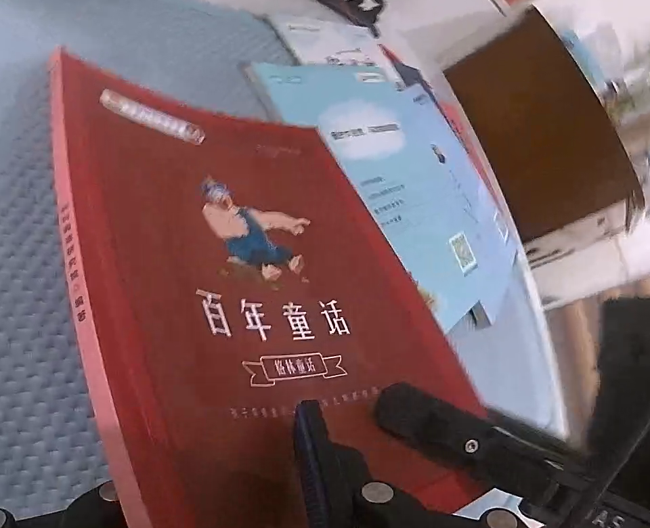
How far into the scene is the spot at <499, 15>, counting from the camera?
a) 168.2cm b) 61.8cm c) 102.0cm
b)

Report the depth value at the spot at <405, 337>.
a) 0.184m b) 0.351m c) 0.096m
a)

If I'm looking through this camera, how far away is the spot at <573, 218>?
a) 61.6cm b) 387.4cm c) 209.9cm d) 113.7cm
a)

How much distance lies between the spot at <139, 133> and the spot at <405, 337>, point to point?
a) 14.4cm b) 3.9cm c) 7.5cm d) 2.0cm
a)

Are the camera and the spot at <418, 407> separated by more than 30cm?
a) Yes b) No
b)

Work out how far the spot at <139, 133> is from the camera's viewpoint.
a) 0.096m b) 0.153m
b)

